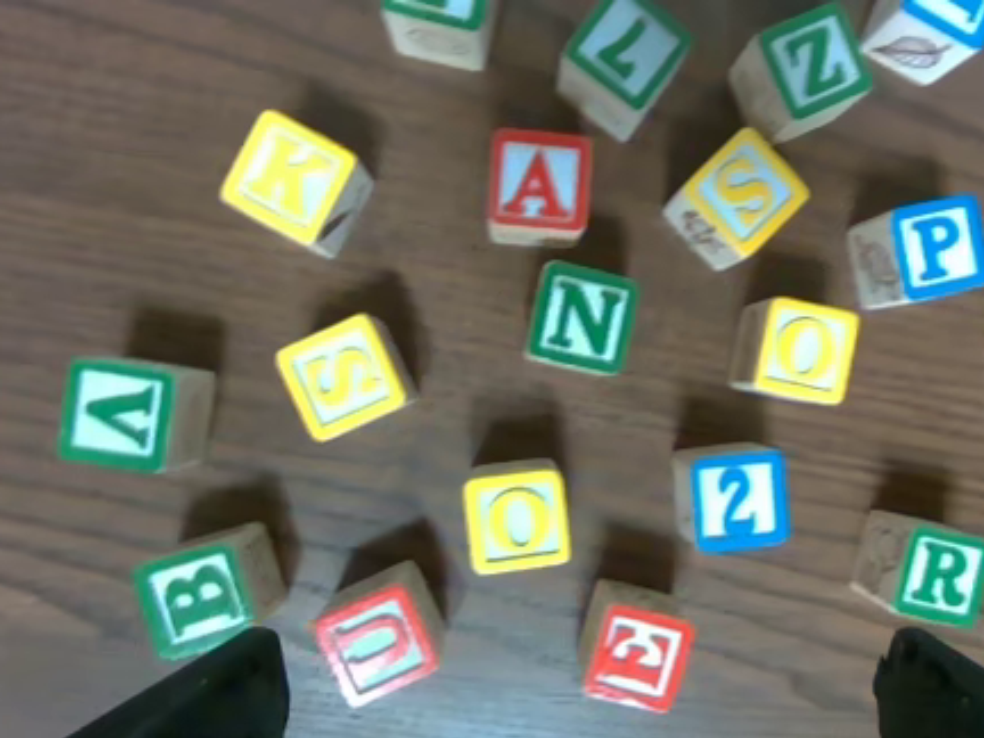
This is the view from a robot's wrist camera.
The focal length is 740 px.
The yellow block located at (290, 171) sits 0.179 metres from the gripper's fingertips.
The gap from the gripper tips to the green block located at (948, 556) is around 0.190 metres.
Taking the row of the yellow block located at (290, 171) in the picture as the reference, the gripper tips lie below it.
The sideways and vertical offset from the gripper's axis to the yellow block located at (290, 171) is 0.083 metres left and 0.040 metres up.
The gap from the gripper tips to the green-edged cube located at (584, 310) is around 0.145 metres.
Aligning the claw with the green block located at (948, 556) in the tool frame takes 0.122 metres right and 0.076 metres down.
